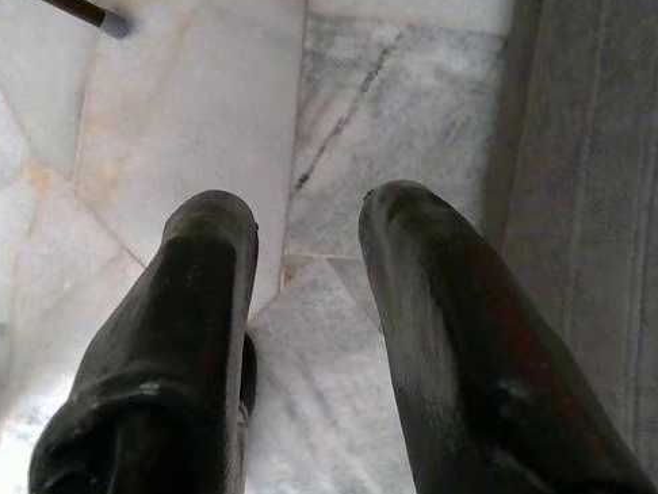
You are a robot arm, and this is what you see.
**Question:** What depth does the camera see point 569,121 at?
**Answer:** Roughly 375 millimetres.

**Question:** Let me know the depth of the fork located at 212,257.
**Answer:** I can't find the fork in this picture.

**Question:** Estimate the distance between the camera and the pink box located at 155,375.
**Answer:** I can't tell, because I don't see any pink box.

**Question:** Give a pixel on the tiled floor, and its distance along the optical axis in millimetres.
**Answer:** 196,103, 643 millimetres

